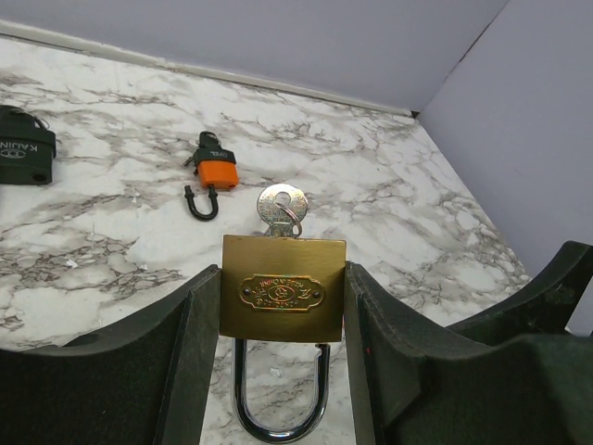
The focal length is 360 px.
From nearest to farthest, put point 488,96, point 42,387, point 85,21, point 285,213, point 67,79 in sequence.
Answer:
1. point 42,387
2. point 285,213
3. point 67,79
4. point 85,21
5. point 488,96

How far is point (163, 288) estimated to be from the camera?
31.6 cm

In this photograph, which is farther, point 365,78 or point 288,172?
point 365,78

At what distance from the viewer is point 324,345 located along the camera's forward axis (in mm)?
147

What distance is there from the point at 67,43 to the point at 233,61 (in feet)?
0.74

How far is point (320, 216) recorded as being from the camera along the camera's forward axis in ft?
1.51

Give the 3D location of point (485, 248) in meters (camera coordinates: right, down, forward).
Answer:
(0.302, 0.035, 0.589)

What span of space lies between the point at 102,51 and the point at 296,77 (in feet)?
1.01

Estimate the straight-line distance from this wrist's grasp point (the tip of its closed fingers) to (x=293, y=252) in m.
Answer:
0.01

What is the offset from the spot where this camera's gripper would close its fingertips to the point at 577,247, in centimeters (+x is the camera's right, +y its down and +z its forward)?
(16.9, -0.7, 6.0)

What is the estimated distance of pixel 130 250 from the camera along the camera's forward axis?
0.32 m

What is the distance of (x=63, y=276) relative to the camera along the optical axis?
286mm

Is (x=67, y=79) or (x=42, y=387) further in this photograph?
(x=67, y=79)

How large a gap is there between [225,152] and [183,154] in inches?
2.05

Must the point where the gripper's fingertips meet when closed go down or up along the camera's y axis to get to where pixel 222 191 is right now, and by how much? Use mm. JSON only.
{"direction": "up", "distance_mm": 60}

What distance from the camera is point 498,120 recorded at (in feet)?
2.24

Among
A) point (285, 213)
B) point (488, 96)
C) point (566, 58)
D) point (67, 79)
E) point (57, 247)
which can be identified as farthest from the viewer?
point (488, 96)

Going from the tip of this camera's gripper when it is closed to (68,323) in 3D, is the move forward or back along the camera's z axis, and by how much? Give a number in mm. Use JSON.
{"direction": "forward", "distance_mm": 119}

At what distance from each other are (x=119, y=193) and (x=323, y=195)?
250 millimetres

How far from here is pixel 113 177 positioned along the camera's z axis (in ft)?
1.19

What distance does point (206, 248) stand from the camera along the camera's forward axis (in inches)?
14.16

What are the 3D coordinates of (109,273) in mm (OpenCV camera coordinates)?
(-160, 38, 304)

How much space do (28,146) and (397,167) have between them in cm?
51.1

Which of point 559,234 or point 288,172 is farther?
point 559,234

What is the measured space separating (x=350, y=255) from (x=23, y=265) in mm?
321

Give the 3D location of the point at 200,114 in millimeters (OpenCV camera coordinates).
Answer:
(-132, -150, 481)

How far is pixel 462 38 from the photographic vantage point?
700mm
